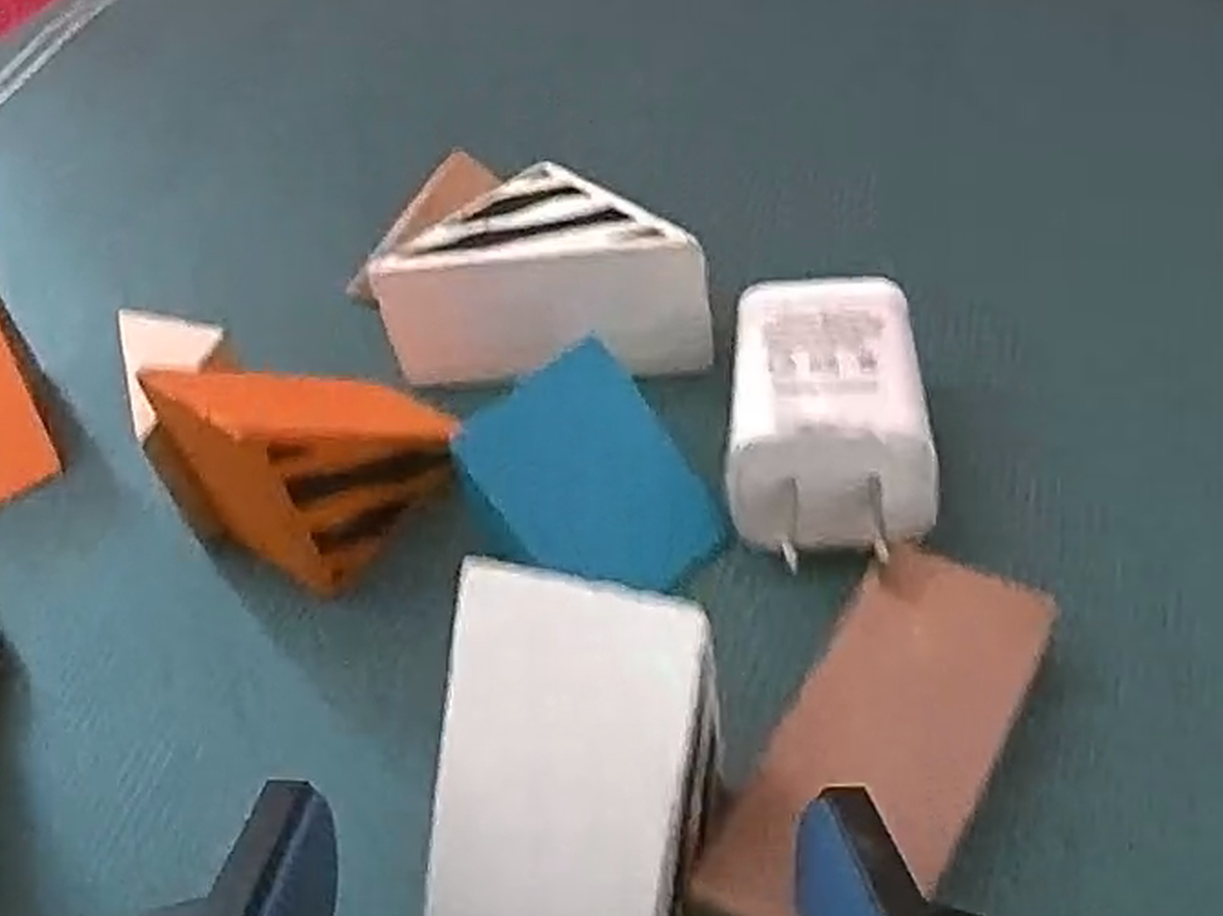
* **depth to the brown flat block (centimetres):** 13.8
* **depth to the blue wedge (centimetres):** 17.2
* **depth to the white charger (centimetres):** 16.1
* **range the blue wedge @ (x=595, y=465) to the white charger @ (x=832, y=410) (centimetres):** 3.7
* **width (the white charger) (centimetres):** 3.0
